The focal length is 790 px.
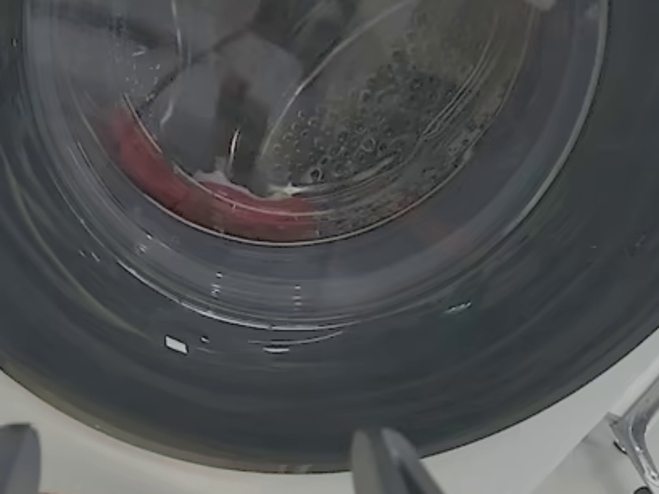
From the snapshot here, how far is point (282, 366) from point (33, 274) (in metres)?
0.155

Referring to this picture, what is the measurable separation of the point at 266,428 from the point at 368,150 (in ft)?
0.598

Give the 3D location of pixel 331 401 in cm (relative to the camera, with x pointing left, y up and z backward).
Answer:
(-0.2, -9.5, -47.4)

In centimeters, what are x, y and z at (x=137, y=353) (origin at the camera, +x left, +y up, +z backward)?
(11.0, -6.2, -44.2)

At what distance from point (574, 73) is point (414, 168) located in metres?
0.103

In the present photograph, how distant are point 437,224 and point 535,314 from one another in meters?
0.083

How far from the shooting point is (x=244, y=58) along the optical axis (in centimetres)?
47.1

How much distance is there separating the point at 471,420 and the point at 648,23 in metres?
0.228

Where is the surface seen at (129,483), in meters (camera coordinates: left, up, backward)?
(0.140, -0.169, -0.528)

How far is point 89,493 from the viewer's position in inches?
20.74

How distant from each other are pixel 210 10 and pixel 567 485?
3.327ft

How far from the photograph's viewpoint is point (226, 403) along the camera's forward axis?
0.461m

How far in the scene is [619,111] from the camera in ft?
1.428

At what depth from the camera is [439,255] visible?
1.625 ft

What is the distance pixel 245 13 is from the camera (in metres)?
0.457

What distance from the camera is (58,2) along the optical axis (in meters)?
0.416

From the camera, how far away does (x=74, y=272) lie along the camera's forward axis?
16.89 inches

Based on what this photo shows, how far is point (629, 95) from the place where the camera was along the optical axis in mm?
431
